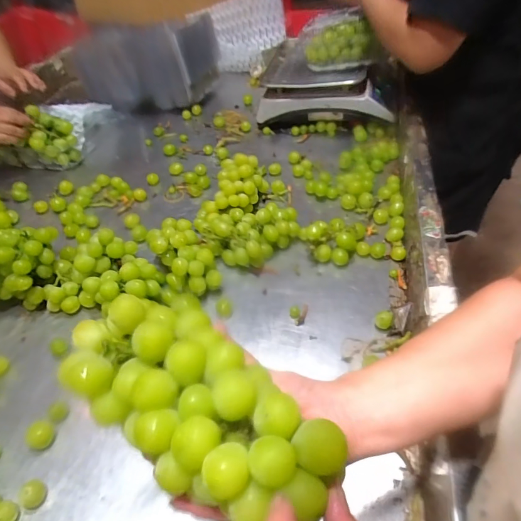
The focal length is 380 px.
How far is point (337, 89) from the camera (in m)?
0.88
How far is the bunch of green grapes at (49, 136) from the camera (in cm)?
85.5
